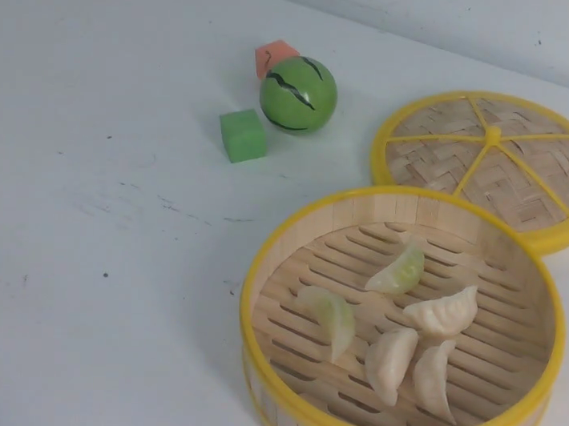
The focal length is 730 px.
Input: Could you tell me how long the dumpling at (388,355) is in the real world? Report lengths in millimeters. Digits only.
Output: 44
Input: So how far away from us is the dumpling at (388,355) in this picture? Report lengths in millimeters. Digits only.
Output: 480
